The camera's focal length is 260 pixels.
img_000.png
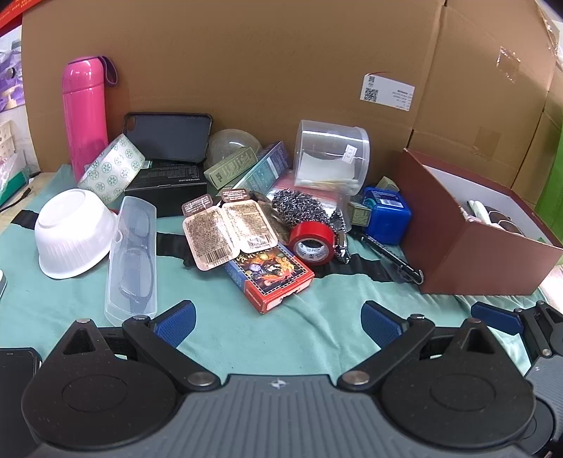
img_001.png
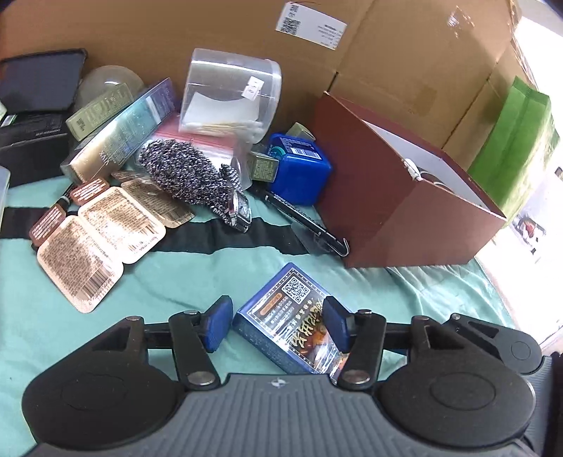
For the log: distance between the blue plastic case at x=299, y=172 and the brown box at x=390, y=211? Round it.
Close to 9 cm.
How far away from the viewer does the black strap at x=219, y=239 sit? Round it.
Depth: 19 cm.
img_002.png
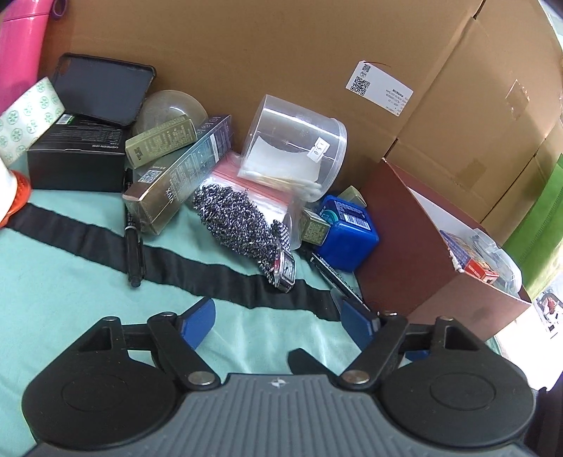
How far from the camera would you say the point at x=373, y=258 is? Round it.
Approximately 26 cm.
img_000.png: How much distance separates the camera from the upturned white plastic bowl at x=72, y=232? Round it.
19 cm or so.
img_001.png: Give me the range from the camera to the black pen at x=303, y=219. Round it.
Its depth is about 23 cm.
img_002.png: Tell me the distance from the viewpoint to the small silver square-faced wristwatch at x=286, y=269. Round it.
Close to 21 cm.
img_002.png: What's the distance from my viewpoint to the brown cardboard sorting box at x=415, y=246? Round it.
Around 21 cm.
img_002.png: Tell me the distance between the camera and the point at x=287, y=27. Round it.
Around 19 cm.
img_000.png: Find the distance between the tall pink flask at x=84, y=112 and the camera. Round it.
24 cm or so.
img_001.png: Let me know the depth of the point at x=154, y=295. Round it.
Close to 15 cm.
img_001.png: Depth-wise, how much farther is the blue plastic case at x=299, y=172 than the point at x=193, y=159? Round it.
Close to 5 cm.
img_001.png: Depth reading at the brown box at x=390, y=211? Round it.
19 cm or so.
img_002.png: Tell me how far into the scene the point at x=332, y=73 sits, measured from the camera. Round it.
That's 23 cm.
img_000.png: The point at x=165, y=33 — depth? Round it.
23 cm.
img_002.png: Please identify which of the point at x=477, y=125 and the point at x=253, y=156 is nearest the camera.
That's the point at x=253, y=156.
